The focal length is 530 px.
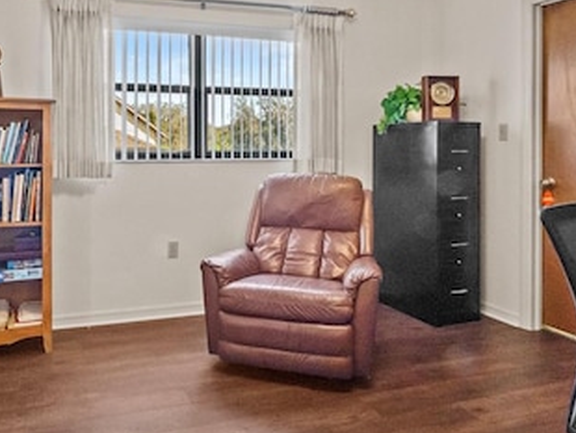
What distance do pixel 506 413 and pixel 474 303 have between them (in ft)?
4.62

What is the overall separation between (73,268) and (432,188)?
2.44 metres

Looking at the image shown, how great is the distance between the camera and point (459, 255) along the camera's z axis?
13.0 feet

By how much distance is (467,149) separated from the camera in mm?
3864

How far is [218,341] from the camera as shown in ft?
9.62

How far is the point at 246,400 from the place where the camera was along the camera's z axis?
2.66 m

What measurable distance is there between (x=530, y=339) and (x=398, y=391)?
1288 mm

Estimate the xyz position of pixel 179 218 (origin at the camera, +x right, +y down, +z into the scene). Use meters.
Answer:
(-0.78, 0.00, 3.74)

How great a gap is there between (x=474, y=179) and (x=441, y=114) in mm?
499

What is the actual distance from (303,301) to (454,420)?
2.57 ft

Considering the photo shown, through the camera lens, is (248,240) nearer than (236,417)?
No

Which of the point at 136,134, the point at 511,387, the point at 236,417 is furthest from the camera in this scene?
the point at 136,134

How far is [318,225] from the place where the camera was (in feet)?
10.9

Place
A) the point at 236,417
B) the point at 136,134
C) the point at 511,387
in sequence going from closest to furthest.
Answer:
the point at 236,417, the point at 511,387, the point at 136,134

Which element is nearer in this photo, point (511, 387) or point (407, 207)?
point (511, 387)

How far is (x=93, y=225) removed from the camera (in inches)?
136

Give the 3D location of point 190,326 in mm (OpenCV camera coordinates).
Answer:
(-667, 703, 3618)

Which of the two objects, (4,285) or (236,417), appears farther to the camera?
(4,285)

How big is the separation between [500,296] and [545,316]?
0.28 meters

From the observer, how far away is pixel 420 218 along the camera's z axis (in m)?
3.92

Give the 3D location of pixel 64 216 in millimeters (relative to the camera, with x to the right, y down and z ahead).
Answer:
(-1482, 3, 3373)

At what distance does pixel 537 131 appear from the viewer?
377 centimetres

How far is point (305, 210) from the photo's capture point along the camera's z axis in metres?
3.33
